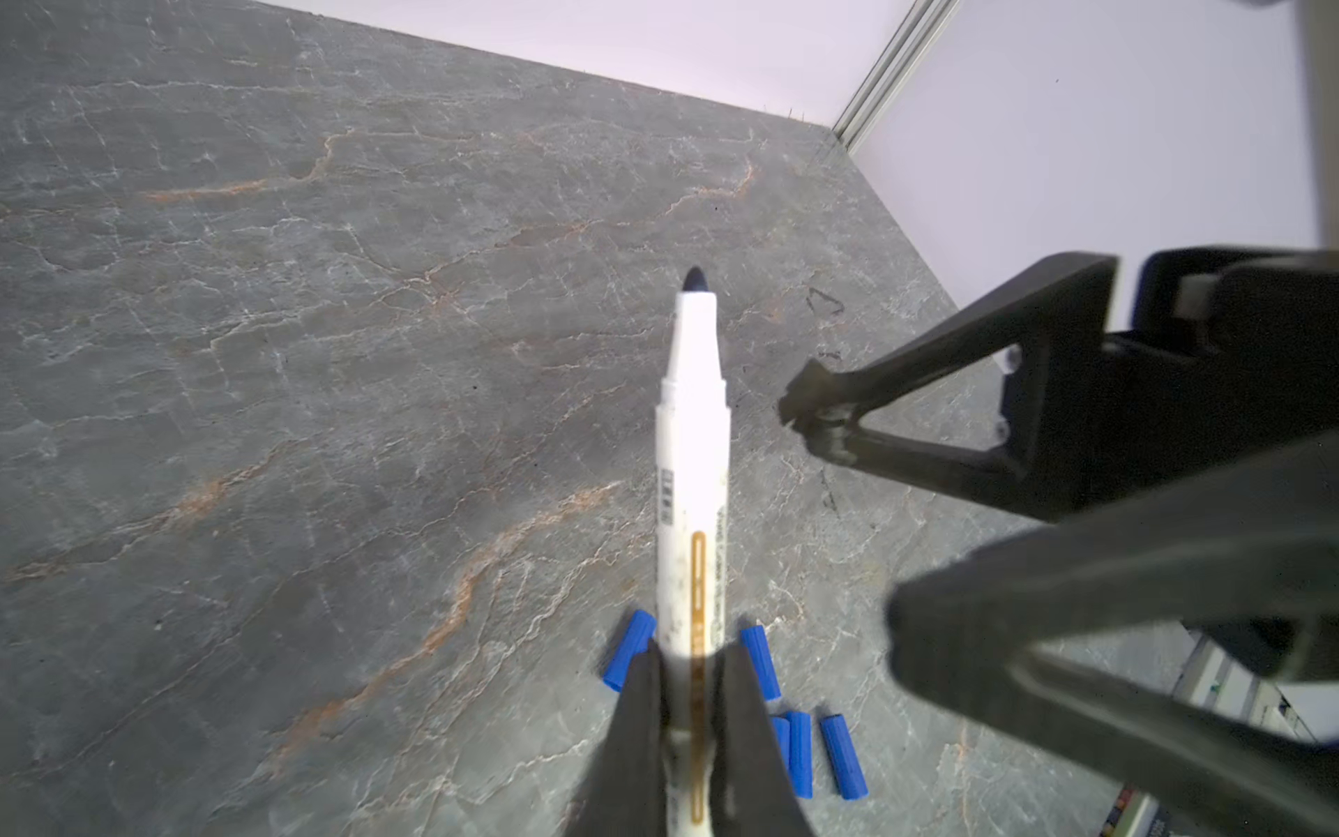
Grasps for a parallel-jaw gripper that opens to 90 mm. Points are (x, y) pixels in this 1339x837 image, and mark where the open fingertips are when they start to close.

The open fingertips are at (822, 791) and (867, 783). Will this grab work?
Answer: Yes

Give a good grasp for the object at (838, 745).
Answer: [[827, 695], [850, 819]]

